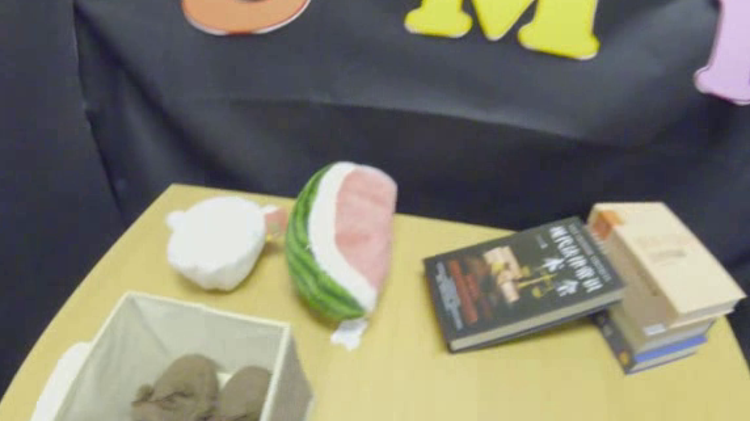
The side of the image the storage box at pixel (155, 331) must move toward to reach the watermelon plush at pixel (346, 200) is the right.
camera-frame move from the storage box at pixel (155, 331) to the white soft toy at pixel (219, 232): 1.0cm right, 13.6cm up and 15.9cm forward
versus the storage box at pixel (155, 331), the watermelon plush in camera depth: farther
